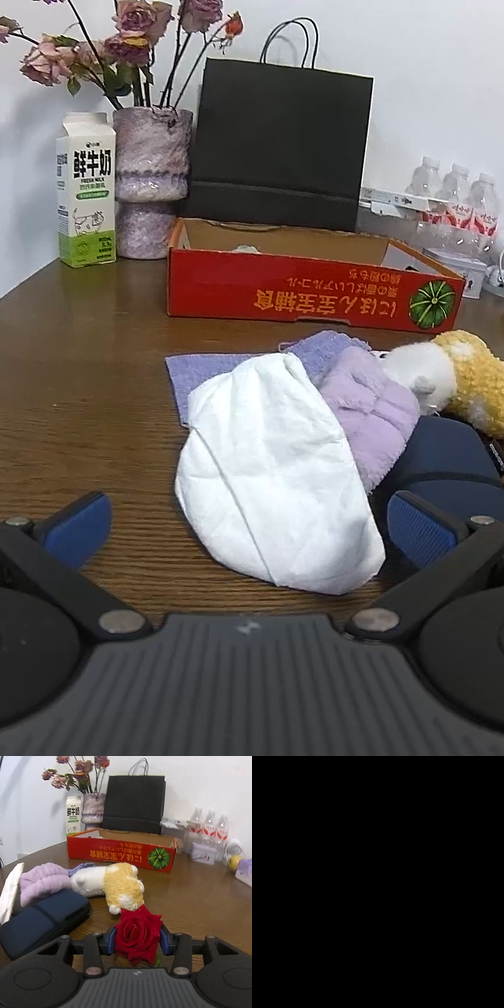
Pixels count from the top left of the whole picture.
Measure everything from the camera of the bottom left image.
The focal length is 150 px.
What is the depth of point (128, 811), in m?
0.55
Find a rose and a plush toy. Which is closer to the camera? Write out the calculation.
Rose: pixel (139, 934), depth ≈ 11.8 cm
Plush toy: pixel (115, 883), depth ≈ 21.1 cm
Compare the depths: 11.8 < 21.1
Closer: rose
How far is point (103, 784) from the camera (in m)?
0.60
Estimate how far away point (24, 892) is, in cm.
17.5
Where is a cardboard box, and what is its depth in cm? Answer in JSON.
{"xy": [120, 854], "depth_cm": 39.4}
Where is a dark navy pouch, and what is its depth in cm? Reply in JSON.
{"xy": [43, 920], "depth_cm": 15.0}
